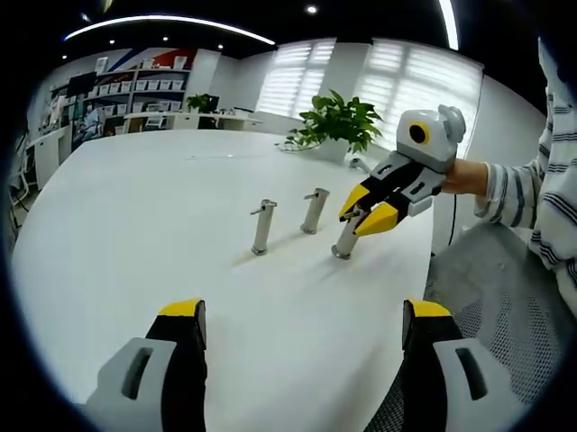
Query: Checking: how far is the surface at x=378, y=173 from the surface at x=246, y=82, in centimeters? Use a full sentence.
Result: The surface at x=246, y=82 lies at a distance from the surface at x=378, y=173 of about 528.5 cm.
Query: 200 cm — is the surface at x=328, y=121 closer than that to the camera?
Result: yes
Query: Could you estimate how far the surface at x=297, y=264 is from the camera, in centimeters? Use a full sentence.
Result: The camera is separated from the surface at x=297, y=264 by 21.5 cm.
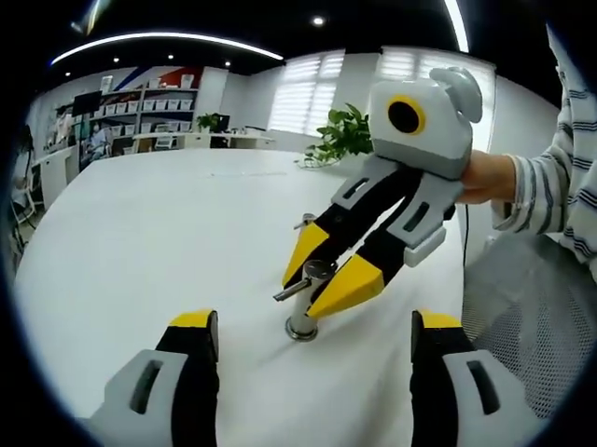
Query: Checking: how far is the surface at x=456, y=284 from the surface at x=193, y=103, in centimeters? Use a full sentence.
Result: The surface at x=193, y=103 lies at a distance from the surface at x=456, y=284 of about 553.8 cm.
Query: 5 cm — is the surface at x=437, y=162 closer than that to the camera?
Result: no
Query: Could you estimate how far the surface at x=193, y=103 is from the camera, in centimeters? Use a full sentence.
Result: The camera is separated from the surface at x=193, y=103 by 352.7 cm.
